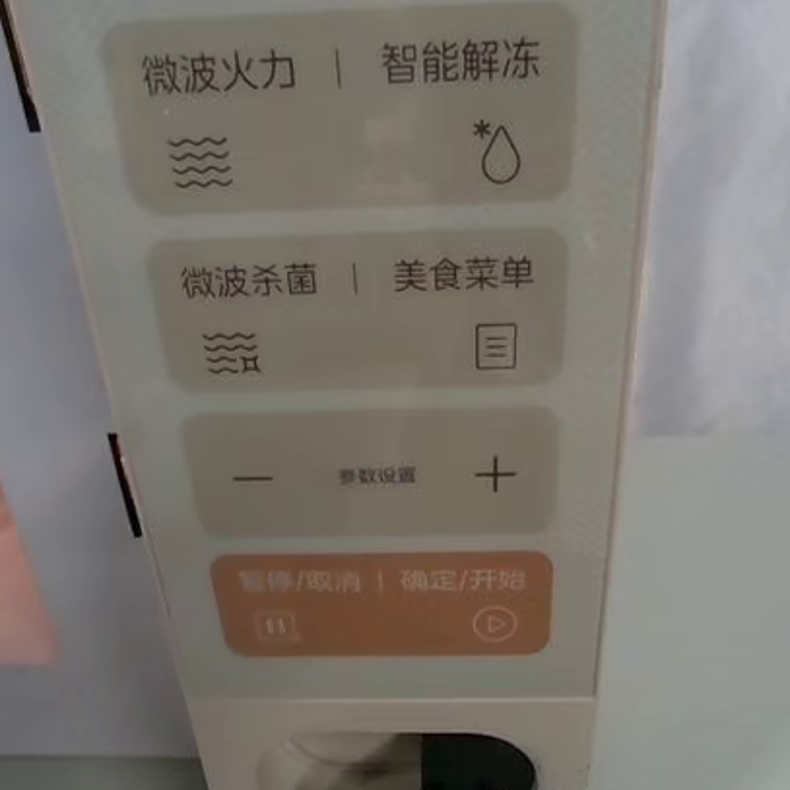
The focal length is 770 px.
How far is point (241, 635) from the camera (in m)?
0.140
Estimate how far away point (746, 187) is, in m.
0.392
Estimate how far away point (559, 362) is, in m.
0.113
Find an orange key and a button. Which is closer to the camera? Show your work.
Orange key: at (383, 602), depth: about 13.5 cm
Button: at (307, 773), depth: about 15.9 cm
Depths: 13.5 < 15.9
Closer: orange key
